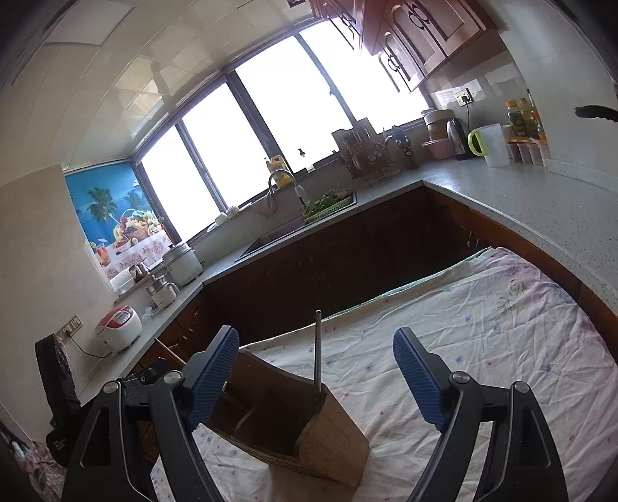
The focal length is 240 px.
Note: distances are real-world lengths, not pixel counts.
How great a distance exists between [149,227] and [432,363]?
2.467 meters

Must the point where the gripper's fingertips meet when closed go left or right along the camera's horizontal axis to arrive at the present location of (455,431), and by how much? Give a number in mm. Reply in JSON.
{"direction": "right", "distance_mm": 41}

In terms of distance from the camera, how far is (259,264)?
4.337 feet

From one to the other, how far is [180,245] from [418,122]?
2049 mm

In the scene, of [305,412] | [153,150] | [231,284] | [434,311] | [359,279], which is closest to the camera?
[305,412]

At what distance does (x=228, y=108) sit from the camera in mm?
1632

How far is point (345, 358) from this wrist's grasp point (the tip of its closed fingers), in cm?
28.8

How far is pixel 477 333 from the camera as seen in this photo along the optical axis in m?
0.279

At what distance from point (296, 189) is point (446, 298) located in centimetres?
134.9

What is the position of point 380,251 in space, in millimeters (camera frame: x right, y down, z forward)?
(342, -67, 1197)

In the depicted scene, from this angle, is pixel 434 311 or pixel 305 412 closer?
pixel 305 412

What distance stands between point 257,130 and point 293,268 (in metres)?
1.228

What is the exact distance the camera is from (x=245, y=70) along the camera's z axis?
1463 millimetres

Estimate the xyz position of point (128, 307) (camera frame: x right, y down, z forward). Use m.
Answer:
(-1.086, 0.250, 1.066)

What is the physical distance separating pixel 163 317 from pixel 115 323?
0.310 m

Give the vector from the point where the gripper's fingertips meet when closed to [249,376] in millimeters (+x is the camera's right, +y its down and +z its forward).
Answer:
(-65, 75, 85)

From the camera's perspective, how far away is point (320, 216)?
1.274 meters

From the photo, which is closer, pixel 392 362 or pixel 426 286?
pixel 392 362

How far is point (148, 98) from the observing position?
3.910ft

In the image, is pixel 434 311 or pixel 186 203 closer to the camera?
pixel 434 311

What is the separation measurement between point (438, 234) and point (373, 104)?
1.143 m

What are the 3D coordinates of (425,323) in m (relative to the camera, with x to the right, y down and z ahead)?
(0.186, 0.098, 0.360)

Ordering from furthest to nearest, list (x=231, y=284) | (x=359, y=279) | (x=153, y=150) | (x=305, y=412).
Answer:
(x=153, y=150)
(x=231, y=284)
(x=359, y=279)
(x=305, y=412)

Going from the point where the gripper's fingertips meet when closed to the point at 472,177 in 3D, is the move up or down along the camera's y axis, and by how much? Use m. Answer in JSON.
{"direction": "up", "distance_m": 0.357}

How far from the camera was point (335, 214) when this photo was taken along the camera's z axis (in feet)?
3.843

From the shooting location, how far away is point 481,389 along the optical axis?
0.063 m

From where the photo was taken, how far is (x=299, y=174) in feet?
5.420
